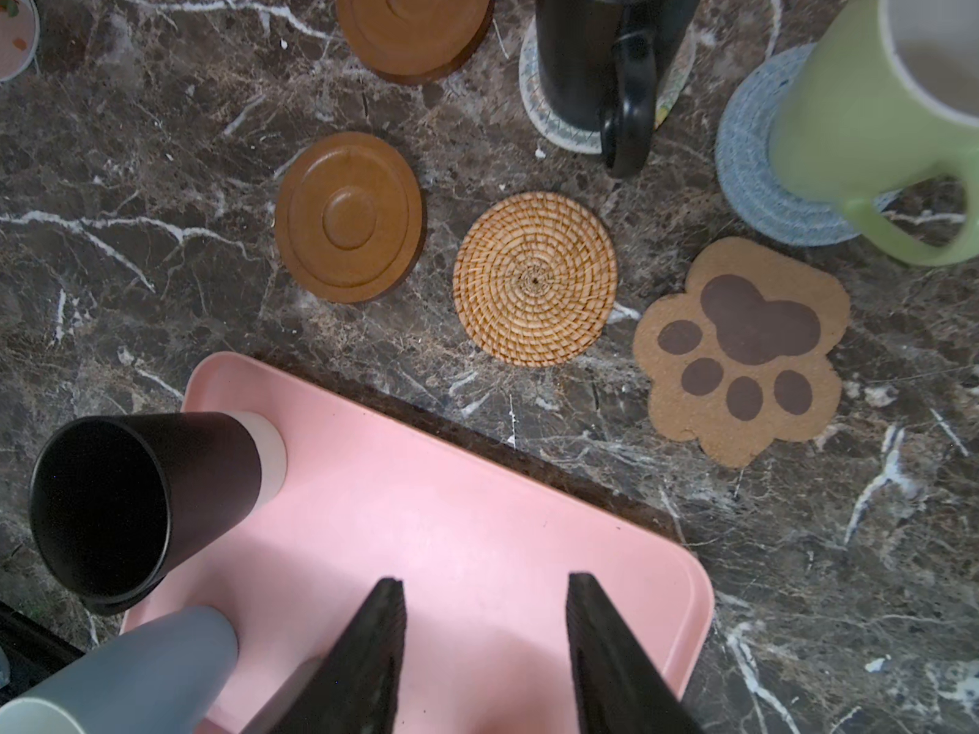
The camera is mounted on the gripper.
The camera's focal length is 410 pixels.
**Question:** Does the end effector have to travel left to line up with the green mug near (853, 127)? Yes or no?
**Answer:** No.

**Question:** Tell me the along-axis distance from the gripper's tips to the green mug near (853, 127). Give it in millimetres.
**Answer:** Around 128mm.

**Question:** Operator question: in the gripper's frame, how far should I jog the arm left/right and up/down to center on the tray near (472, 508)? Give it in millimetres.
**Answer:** Left: 7mm / down: 118mm.

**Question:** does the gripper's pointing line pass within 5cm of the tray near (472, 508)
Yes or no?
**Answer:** No.

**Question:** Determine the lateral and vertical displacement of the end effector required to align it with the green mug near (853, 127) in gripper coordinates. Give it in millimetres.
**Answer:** Right: 152mm / up: 93mm.

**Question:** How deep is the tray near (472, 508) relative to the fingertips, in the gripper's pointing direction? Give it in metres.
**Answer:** Around 0.146m.

